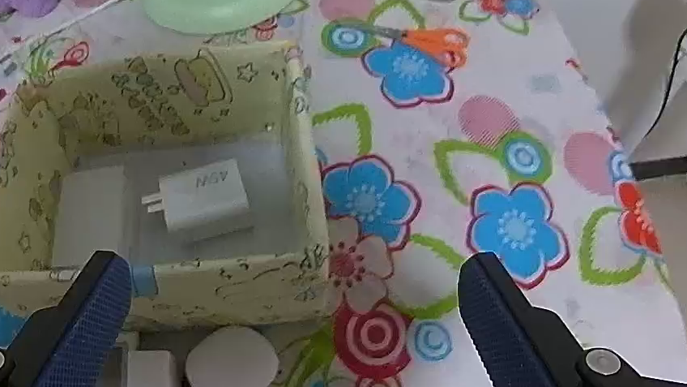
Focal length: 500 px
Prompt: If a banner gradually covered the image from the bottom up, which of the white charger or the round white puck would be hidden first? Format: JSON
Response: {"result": "the round white puck"}

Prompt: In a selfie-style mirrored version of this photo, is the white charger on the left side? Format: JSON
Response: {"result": "no"}

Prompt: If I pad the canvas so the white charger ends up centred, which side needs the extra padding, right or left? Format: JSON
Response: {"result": "left"}

